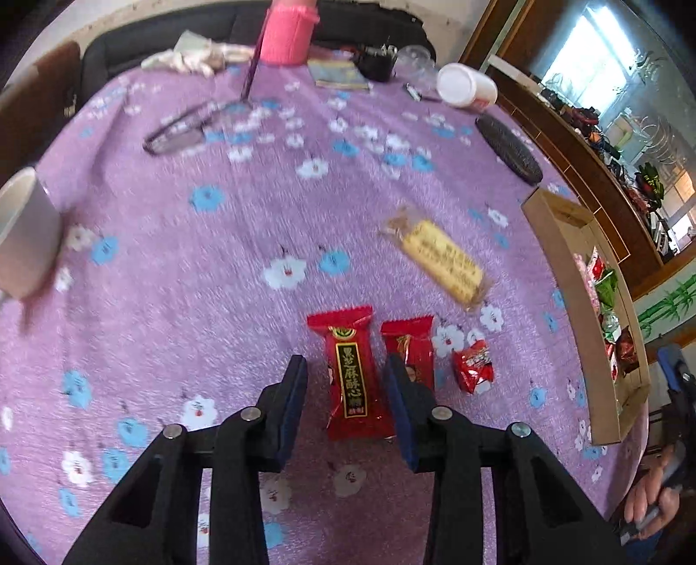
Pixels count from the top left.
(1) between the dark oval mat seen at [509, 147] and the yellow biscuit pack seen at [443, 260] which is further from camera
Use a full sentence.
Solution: From the camera's viewpoint, the farther of the dark oval mat seen at [509, 147] and the yellow biscuit pack seen at [443, 260] is the dark oval mat.
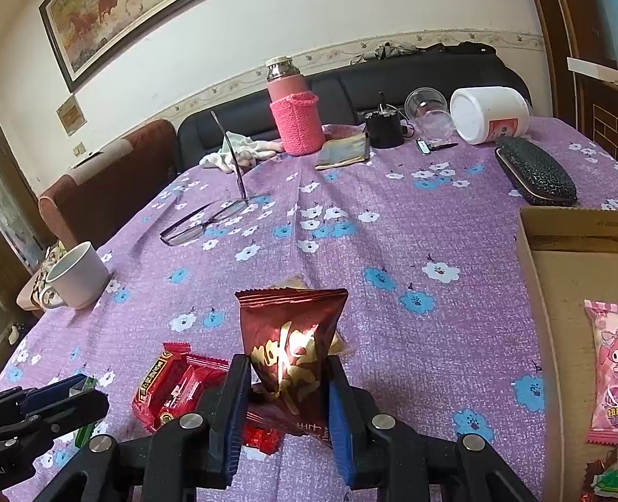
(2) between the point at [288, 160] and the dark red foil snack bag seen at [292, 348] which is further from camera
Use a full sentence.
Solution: From the camera's viewpoint, the farther of the point at [288, 160] and the dark red foil snack bag seen at [292, 348] is the point at [288, 160].
